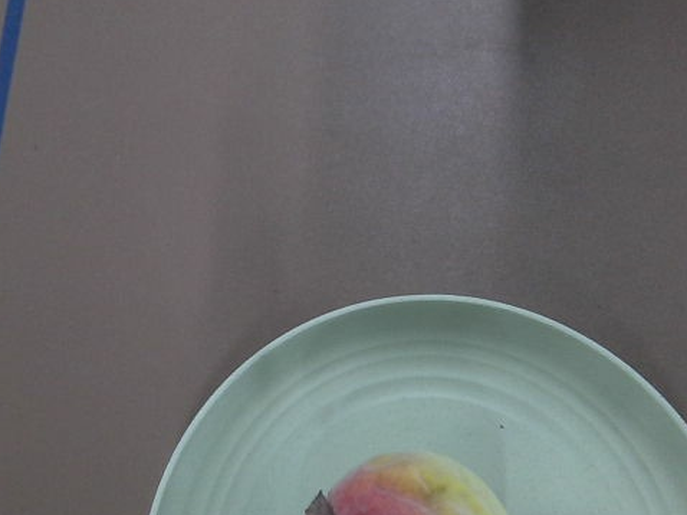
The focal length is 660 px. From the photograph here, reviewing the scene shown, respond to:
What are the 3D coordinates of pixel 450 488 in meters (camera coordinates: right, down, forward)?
(0.036, 0.078, 0.222)

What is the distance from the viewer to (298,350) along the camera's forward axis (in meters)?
0.28

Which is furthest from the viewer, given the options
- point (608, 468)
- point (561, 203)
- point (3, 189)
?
point (3, 189)

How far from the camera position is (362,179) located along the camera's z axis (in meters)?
0.31

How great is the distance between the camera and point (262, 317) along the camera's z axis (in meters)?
0.30

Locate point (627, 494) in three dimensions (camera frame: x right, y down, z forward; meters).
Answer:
(0.114, 0.095, 0.266)

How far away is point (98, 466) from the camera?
0.30m

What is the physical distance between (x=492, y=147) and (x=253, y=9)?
0.14m

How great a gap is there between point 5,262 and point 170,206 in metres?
0.09

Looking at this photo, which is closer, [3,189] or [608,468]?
[608,468]

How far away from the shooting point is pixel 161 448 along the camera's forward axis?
29.5cm

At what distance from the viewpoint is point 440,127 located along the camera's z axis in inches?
12.34

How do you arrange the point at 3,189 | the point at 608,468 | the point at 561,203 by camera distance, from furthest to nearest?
the point at 3,189 > the point at 561,203 > the point at 608,468

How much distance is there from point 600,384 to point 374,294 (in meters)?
0.10

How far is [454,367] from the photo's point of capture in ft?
0.93

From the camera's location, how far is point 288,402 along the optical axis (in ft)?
0.92

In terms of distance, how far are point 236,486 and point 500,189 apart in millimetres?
175

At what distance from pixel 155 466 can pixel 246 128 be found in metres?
0.16

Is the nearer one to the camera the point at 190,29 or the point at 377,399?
the point at 377,399

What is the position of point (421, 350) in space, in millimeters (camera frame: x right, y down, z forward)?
(33, 40, 284)

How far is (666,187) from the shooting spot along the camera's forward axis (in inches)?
11.68

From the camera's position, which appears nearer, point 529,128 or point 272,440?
point 272,440

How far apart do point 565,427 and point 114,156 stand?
24.5 cm
